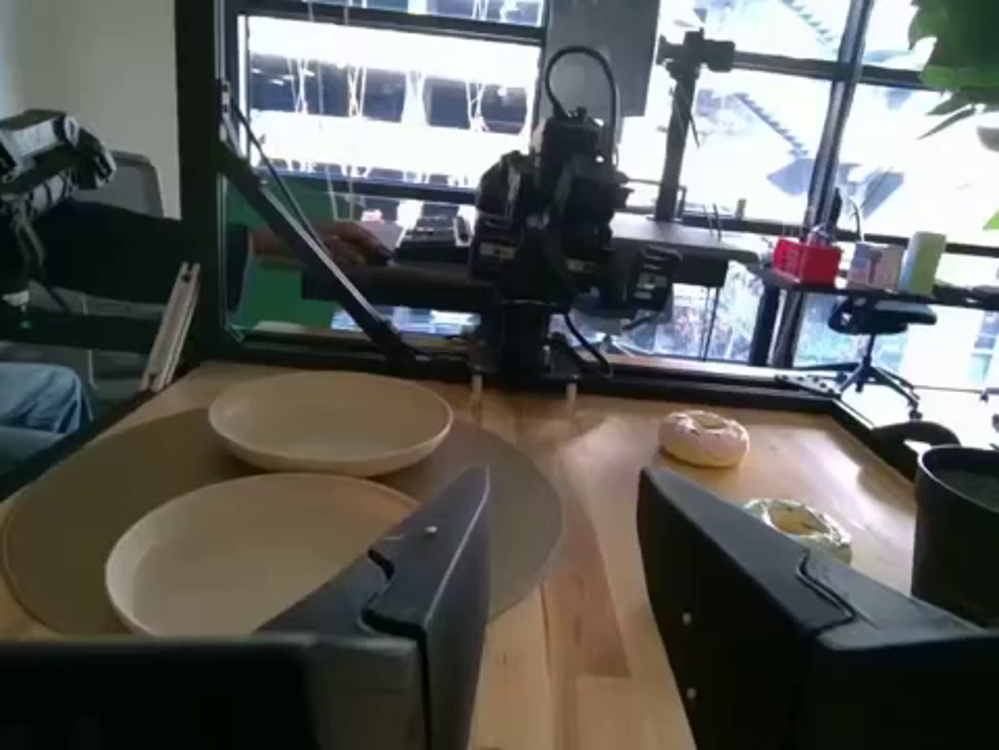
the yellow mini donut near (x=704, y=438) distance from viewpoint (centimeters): 62.0
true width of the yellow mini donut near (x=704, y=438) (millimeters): 79
